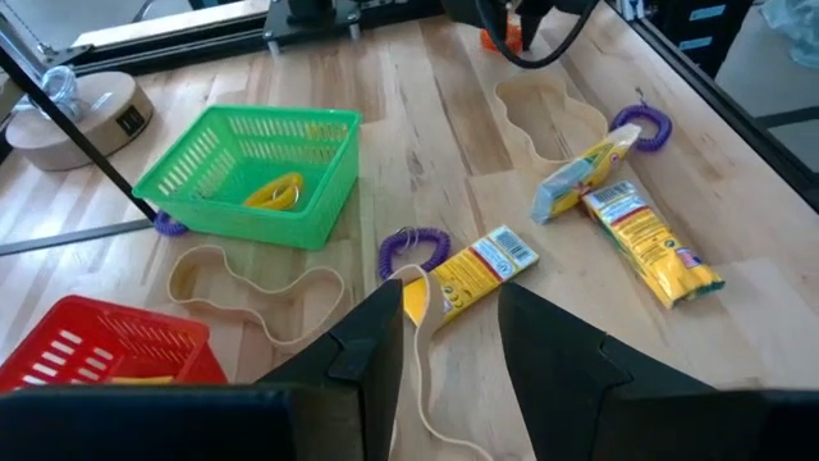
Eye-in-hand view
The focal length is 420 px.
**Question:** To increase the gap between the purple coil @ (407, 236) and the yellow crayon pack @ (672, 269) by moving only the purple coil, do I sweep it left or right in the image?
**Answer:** left

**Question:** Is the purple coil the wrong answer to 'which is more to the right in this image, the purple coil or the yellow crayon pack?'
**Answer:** yes

